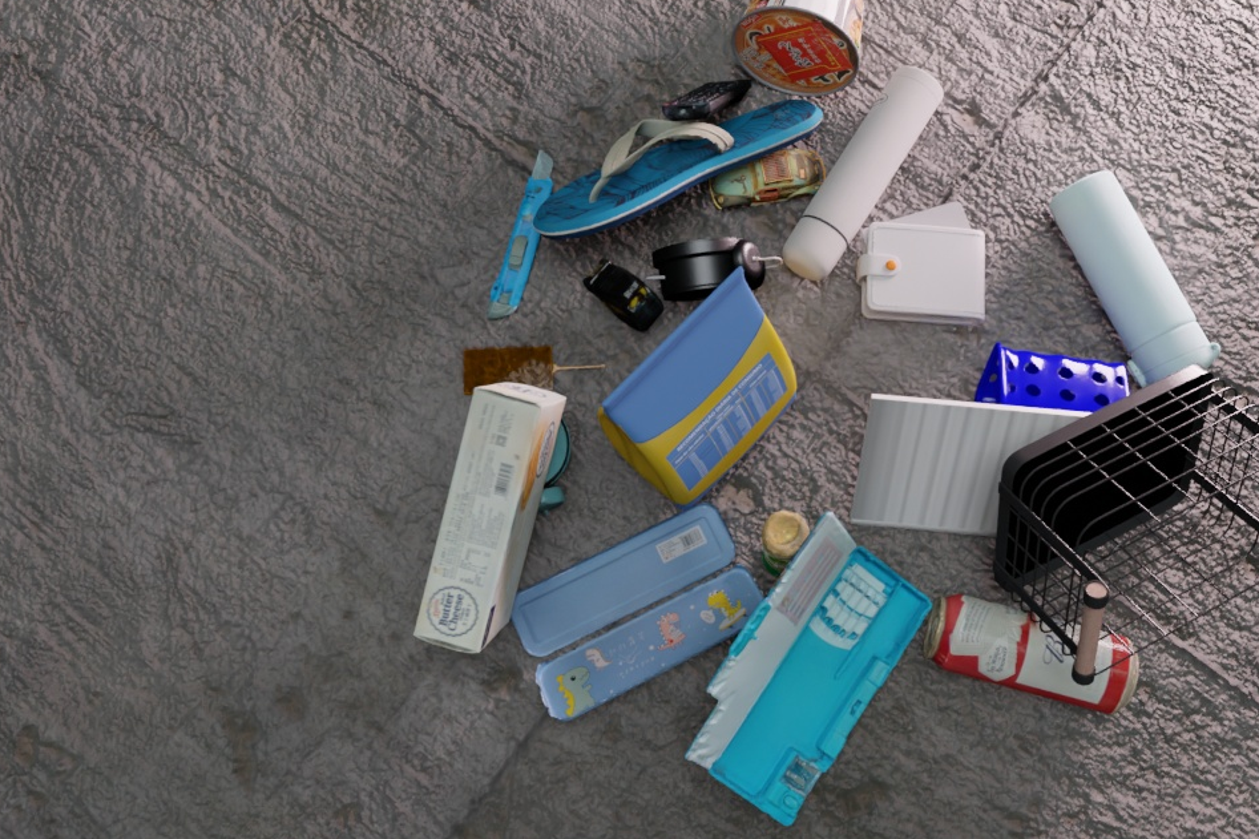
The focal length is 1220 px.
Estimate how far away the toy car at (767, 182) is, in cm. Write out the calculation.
Edge pixels: (707, 190), (824, 166)
True size across the view ≈ 11.3 cm
Size in the image = √((824 − 707)² + (190 − 166)²) = 119 px
Distance from the camera = focal length × true size / size in the image = 1220 × 11.3 / 119 = 115.8 cm
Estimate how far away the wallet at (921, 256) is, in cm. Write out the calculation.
Edge pixels: (857, 263), (986, 263)
True size across the view ≈ 12.0 cm
Size in the image = 986 − 857 = 129 px
Distance from the camera = focal length × true size / size in the image = 1220 × 12.0 / 129 = 113.5 cm
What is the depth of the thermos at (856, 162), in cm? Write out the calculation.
Edge pixels: (927, 71), (797, 276)
True size across the view ≈ 22.8 cm
Size in the image = √((927 − 797)² + (276 − 71)²) = 243 px
Distance from the camera = focal length × true size / size in the image = 1220 × 22.8 / 243 = 114.5 cm
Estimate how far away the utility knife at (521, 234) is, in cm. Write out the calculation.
Edge pixels: (551, 158), (498, 319)
True size across the view ≈ 16.1 cm
Size in the image = √((551 − 498)² + (319 − 158)²) = 169 px
Distance from the camera = focal length × true size / size in the image = 1220 × 16.1 / 169 = 116.2 cm
